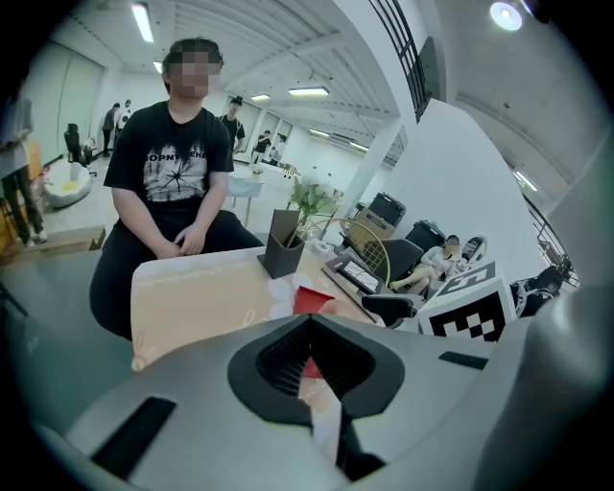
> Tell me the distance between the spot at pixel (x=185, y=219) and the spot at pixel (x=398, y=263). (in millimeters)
Around 1202 millimeters, point to point.
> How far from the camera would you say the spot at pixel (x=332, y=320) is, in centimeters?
About 9.1 centimeters.
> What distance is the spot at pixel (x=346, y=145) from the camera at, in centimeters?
It's roughly 437.5 centimeters from the lens.
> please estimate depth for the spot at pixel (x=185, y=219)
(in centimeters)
The camera is 45.1 centimeters from the spot at pixel (x=185, y=219).
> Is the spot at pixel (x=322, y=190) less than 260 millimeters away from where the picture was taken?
No.
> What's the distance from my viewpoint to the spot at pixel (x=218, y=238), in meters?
0.523 meters or so.
